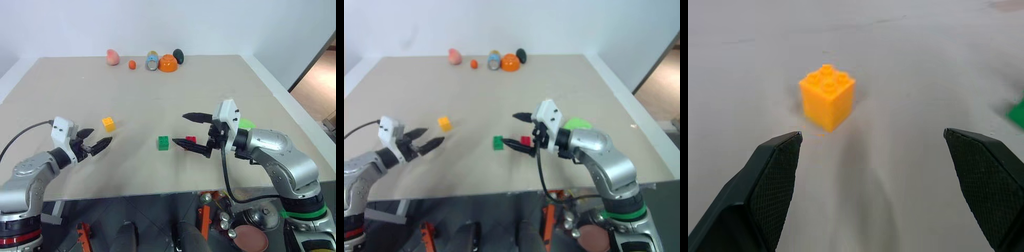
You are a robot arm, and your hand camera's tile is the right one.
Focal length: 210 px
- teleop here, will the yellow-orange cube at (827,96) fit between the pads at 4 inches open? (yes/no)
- yes
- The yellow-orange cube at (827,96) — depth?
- 154 millimeters
